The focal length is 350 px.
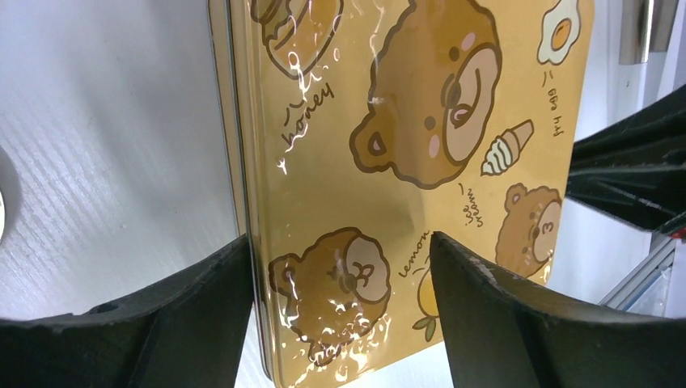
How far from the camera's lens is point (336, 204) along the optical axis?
130mm

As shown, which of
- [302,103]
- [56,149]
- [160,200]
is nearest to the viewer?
[302,103]

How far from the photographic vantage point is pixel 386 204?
0.463 feet

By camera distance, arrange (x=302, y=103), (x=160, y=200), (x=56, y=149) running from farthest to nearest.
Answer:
(x=160, y=200) > (x=56, y=149) > (x=302, y=103)

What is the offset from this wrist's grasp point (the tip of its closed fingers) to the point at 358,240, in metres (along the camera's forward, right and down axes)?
(-0.011, 0.006, -0.001)

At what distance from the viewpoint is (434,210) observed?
15.6cm

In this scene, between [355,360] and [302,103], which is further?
[355,360]

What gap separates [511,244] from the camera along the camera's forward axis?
0.19 meters

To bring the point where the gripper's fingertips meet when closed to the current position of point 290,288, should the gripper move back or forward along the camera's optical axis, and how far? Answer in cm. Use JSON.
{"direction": "back", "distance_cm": 2.0}

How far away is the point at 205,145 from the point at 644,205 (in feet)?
0.81

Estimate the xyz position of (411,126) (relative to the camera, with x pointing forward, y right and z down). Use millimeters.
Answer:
(138, 25, -27)

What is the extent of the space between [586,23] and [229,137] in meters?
0.18

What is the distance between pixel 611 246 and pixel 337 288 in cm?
44.3

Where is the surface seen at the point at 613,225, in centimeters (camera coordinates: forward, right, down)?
(41.8, 32.0, 3.7)

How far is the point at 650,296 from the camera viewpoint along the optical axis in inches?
21.59

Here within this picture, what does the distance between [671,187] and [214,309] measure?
23.5cm

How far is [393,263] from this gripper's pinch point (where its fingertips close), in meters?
0.02

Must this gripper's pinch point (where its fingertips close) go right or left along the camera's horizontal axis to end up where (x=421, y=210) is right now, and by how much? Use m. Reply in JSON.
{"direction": "right", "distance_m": 0.034}

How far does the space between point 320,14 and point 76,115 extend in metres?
0.10

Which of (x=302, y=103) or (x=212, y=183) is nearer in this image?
(x=302, y=103)

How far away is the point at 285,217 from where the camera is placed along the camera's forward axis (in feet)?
0.40

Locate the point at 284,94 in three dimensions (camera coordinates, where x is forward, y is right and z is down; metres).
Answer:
(0.111, -0.020, -0.032)

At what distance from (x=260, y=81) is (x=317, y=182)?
0.126 ft

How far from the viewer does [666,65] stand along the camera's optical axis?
1.261 feet

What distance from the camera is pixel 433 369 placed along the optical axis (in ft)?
0.99

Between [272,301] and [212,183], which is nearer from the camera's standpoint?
[272,301]

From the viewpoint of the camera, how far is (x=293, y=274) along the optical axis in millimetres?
128
